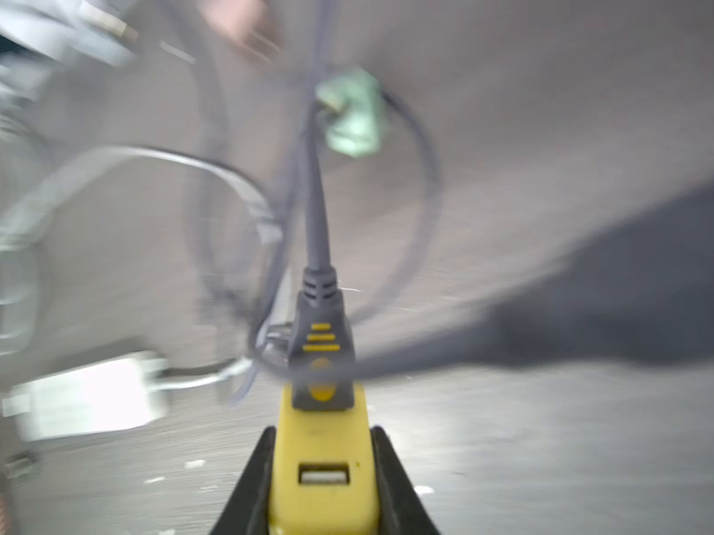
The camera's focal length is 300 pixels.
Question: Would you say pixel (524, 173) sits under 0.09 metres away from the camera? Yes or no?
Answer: No

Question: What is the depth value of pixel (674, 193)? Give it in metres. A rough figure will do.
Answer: About 0.20 metres

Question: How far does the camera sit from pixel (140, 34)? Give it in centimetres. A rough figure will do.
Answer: About 29 centimetres

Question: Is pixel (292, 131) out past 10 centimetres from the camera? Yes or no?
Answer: Yes

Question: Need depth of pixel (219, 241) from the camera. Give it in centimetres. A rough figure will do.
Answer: About 28 centimetres

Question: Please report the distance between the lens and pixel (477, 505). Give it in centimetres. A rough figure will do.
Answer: About 24 centimetres

